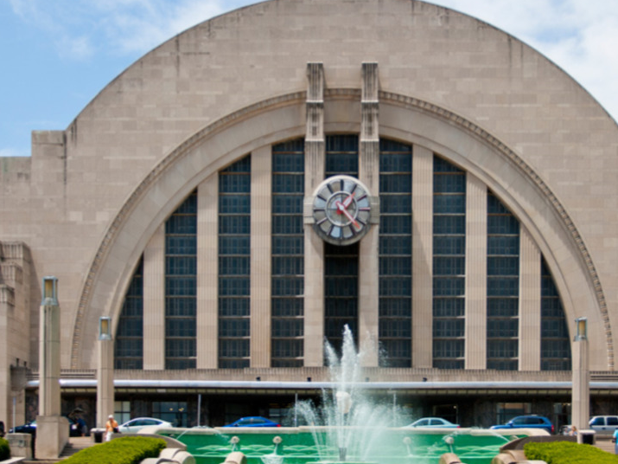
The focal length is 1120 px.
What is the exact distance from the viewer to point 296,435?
36553 millimetres

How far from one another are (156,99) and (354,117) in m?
9.90

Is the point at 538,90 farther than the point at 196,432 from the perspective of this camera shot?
Yes

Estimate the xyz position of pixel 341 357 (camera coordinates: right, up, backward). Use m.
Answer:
(1.58, -6.01, -53.85)

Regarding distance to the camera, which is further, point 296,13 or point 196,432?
point 296,13

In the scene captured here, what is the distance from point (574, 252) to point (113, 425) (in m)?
27.1

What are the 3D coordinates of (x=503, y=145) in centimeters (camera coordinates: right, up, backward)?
(962, 430, -5524)

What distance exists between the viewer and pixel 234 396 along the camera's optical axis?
2017 inches

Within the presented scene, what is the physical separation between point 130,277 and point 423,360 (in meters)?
14.9

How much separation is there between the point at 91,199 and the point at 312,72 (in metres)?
12.6

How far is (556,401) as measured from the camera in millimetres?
51439

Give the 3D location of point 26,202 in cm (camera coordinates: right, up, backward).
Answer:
(-1387, 146, -5545)

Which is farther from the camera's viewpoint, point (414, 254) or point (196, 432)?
point (414, 254)

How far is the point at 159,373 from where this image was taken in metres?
50.9

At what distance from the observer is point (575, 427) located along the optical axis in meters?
37.4

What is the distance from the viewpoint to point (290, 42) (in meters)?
56.3

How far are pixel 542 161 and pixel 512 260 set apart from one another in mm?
5112

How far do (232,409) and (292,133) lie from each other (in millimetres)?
13952

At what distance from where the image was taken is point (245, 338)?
5464 cm

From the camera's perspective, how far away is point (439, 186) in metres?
55.7

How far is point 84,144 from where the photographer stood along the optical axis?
2197 inches
